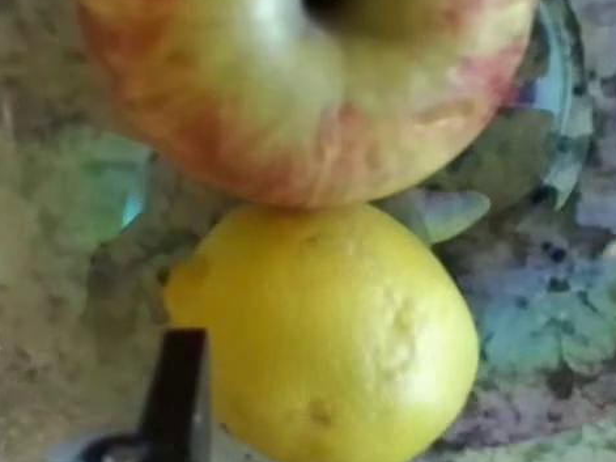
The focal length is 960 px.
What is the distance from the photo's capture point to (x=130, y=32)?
0.154 meters

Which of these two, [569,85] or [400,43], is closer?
[400,43]

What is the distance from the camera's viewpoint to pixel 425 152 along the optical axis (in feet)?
0.550

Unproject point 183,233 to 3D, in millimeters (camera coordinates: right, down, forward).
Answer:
(-31, 1, 241)

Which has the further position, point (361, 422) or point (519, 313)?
point (519, 313)

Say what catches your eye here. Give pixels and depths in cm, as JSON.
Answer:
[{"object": "red-and-yellow apple", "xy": [237, 104], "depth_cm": 15.5}]

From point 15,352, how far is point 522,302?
13.2 cm

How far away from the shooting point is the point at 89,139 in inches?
9.24

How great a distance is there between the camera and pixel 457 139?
6.67 inches

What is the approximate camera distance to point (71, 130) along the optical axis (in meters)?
0.234

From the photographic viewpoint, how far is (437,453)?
0.845ft

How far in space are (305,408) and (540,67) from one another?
105 mm

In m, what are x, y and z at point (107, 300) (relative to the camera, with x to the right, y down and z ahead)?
(-0.052, 0.018, 0.245)

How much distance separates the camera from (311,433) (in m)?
0.182

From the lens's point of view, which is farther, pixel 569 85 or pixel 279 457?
pixel 569 85

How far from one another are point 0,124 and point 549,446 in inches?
6.52

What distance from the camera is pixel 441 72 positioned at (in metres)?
0.160
